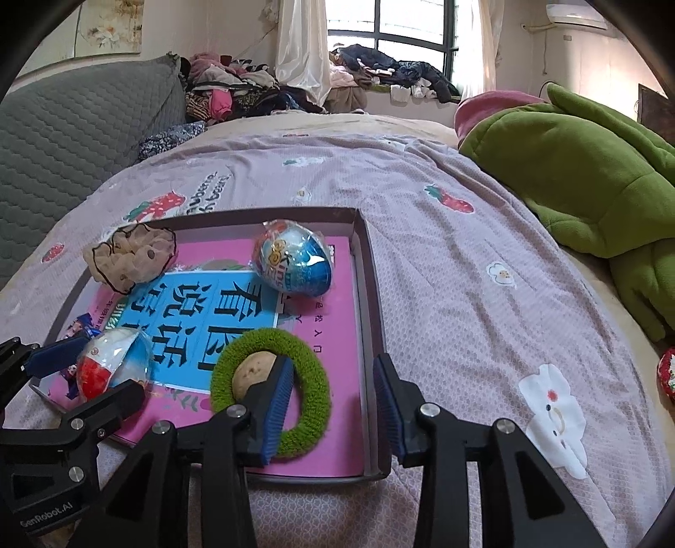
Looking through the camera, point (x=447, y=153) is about 47 cm away.
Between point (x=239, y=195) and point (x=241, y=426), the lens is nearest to point (x=241, y=426).
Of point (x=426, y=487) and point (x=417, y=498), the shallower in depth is point (x=426, y=487).
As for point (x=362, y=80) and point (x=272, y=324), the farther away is point (x=362, y=80).
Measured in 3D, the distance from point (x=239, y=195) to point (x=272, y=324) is 24 cm.
